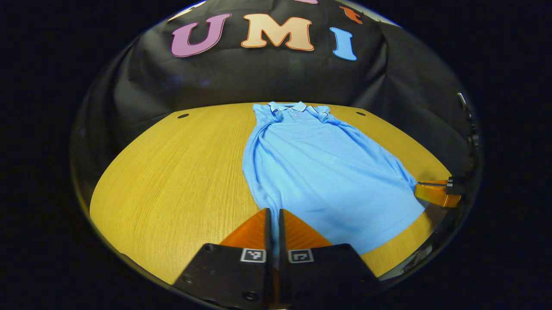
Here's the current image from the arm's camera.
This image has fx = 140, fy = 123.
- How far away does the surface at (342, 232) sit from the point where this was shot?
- 118 mm
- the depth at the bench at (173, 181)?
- 173 mm
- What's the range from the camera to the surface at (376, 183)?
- 175 mm
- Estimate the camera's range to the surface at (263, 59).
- 458 mm
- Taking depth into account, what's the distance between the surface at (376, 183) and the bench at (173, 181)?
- 325 mm
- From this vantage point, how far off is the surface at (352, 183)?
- 180 mm
